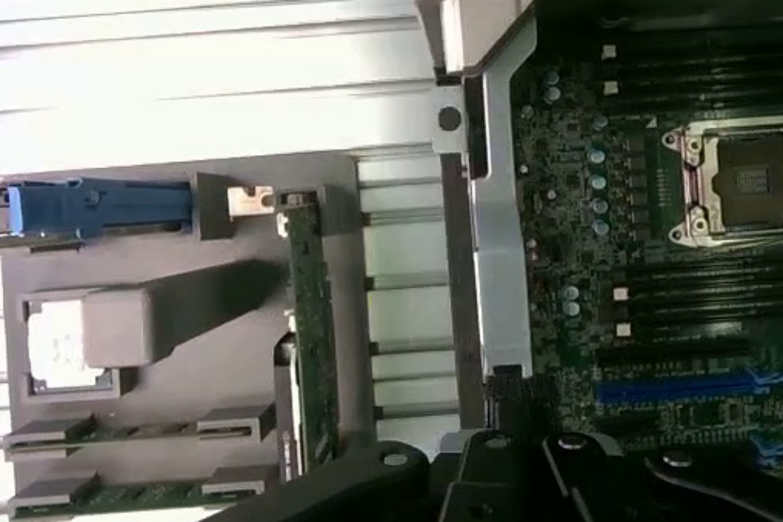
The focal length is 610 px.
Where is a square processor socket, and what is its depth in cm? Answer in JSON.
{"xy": [751, 170], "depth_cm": 35.4}
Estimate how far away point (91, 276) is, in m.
0.360
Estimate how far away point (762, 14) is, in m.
0.342
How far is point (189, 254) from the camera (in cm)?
36.1
